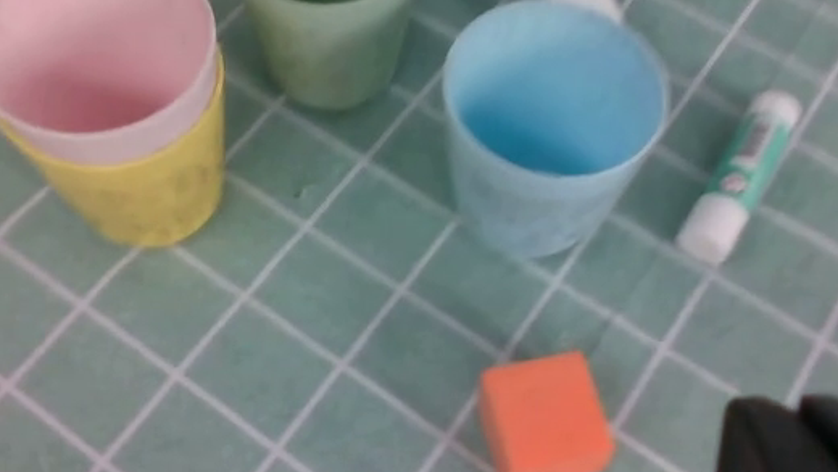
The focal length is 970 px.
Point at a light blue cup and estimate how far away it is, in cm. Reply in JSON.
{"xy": [555, 91], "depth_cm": 38.1}
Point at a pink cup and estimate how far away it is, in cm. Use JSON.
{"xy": [92, 45], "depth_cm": 35.7}
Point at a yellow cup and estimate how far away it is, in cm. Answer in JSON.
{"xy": [150, 202], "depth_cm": 35.3}
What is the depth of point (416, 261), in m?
0.395
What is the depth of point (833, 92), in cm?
44.4
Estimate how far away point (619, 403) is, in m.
0.369
